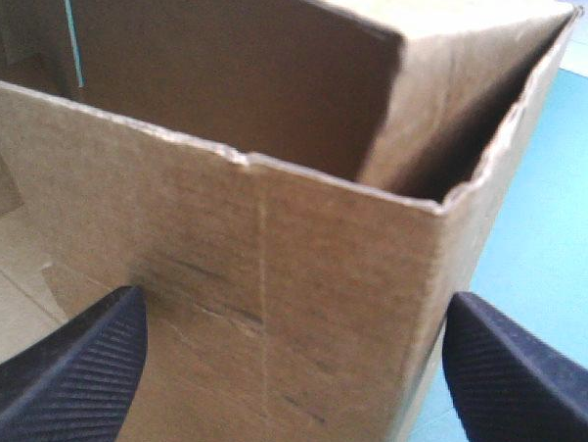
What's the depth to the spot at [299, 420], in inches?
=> 4.9 inches.
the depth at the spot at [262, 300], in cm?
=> 10.3 centimeters.
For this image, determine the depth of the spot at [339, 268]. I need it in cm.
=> 8.7 centimeters.
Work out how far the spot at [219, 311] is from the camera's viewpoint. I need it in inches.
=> 4.4 inches.
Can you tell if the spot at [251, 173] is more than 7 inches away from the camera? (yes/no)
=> No.
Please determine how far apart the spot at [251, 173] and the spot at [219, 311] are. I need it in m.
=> 0.043 meters.
